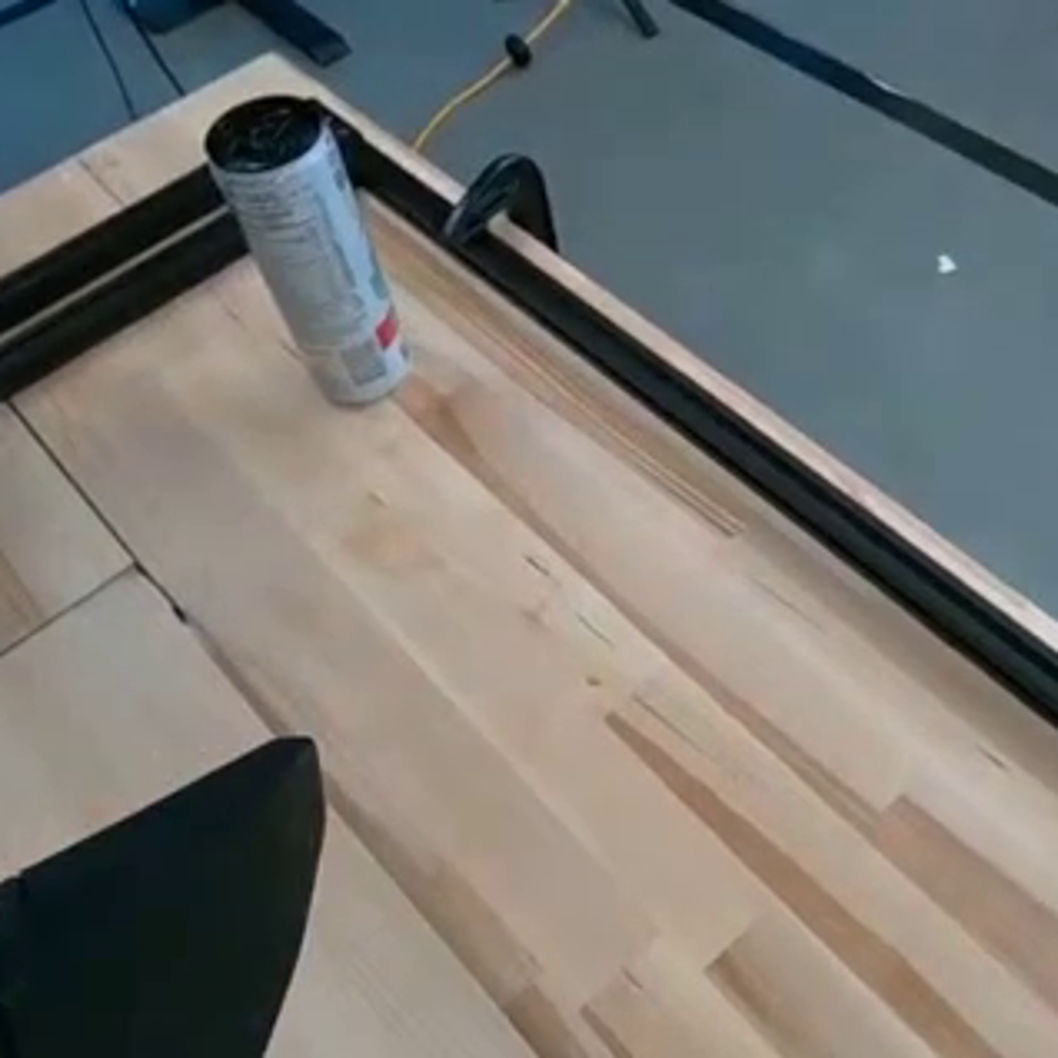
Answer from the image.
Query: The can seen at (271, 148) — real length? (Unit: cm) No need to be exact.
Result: 16 centimeters
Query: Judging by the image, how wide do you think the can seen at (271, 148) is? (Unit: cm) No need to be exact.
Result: 6 centimeters
